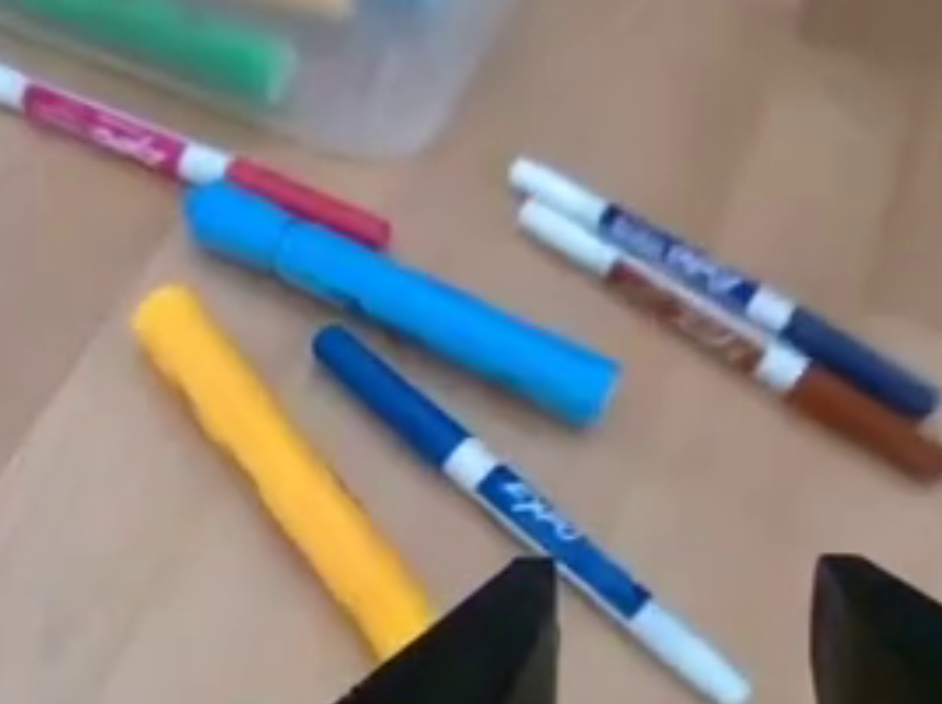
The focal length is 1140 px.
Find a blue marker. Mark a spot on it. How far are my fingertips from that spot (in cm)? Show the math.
Where the fingertips would meet: at (654, 609), depth ≈ 11.0 cm
Blue marker: at (435, 436), depth ≈ 28.0 cm
Forward = object depth - fingertip depth = 28.0 - 11.0 = 17.0 cm
Right of the fingertips ≈ -3.8 cm
Down from the fingertips ≈ -1.3 cm
Straight-line distance = √(forward² + right² + down²) = √(17.0² + (-3.8)² + (-1.3)²) = 17.5 cm
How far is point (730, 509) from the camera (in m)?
0.293
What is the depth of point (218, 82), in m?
0.318
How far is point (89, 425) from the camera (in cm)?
27.4
